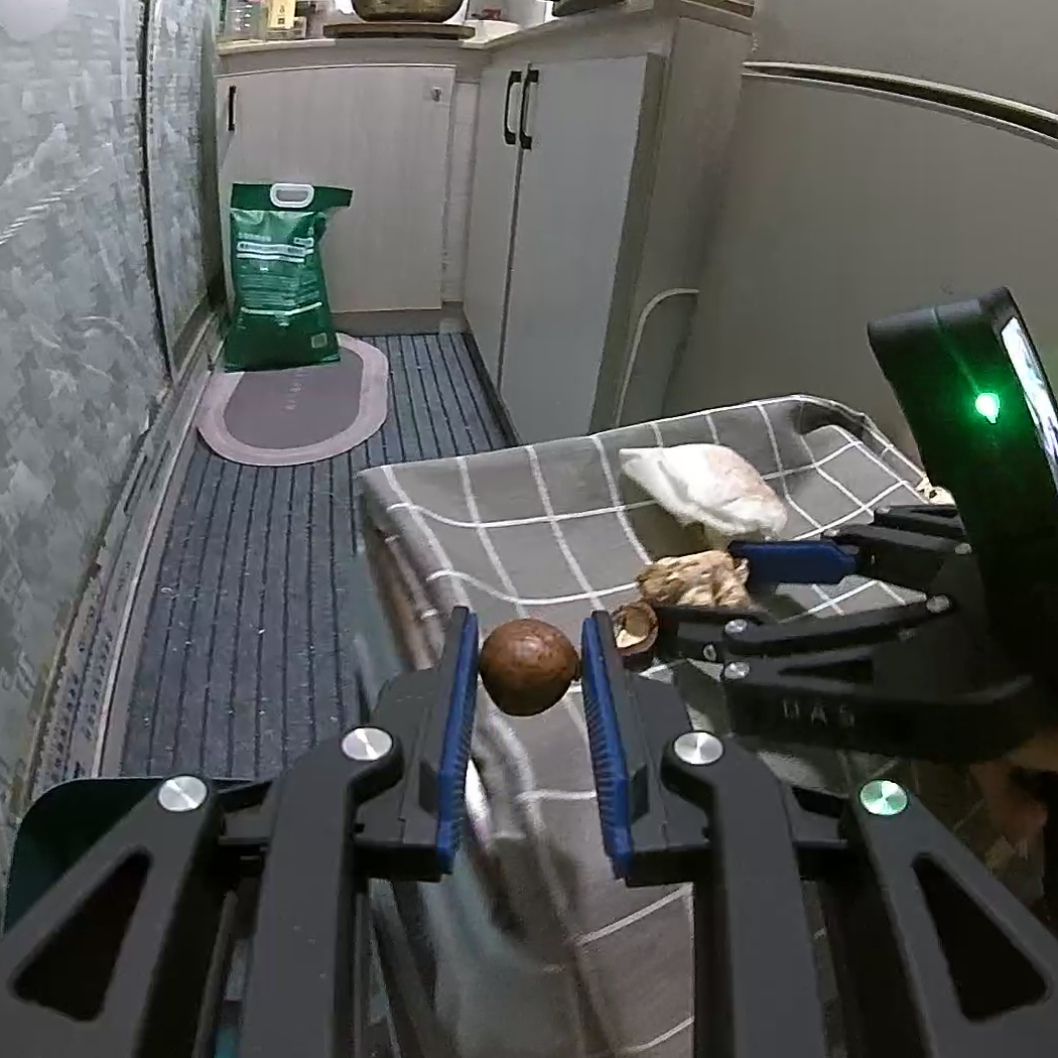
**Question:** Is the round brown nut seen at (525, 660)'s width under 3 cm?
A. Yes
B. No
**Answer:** A.

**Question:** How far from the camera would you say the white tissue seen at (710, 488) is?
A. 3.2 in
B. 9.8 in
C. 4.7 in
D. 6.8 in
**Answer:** B.

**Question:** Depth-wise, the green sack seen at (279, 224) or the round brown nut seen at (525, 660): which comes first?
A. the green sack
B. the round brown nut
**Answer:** B.

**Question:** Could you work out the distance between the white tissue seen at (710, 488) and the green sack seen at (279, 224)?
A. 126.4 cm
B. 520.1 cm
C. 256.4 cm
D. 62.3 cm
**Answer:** A.

